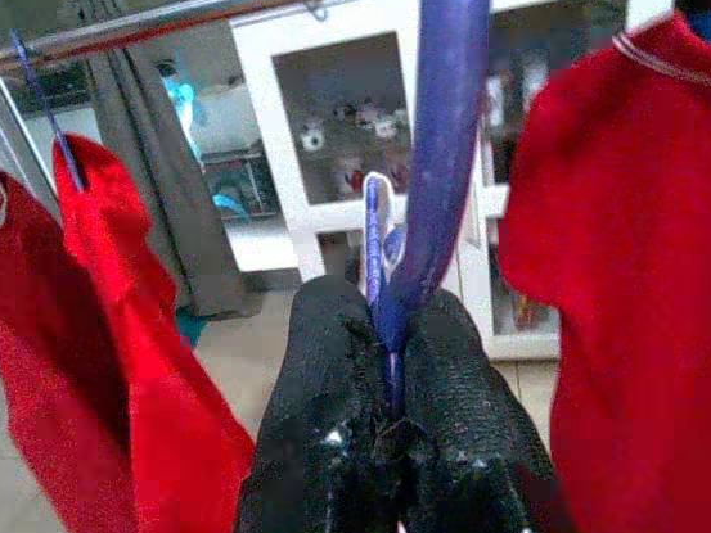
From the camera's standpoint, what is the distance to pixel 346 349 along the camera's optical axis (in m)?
0.070

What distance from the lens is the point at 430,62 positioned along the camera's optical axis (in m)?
0.050

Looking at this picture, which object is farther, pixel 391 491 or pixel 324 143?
pixel 324 143

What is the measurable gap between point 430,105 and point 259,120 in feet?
3.175

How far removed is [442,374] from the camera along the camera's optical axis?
0.217 ft

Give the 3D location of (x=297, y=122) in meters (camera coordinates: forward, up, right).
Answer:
(0.974, 0.269, -0.109)

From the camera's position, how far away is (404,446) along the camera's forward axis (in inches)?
2.48

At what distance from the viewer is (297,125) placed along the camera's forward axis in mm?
977

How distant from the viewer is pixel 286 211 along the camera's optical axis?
3.433 ft

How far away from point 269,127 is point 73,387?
26.34 inches

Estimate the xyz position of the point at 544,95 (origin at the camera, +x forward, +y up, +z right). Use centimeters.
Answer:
(41.1, 13.4, 14.8)

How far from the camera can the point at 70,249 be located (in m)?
0.408

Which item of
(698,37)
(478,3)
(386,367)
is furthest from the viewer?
(698,37)

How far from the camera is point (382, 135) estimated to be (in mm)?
966

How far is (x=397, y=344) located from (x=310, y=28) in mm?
905

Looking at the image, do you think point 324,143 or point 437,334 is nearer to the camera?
point 437,334

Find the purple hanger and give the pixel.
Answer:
[428, 185]
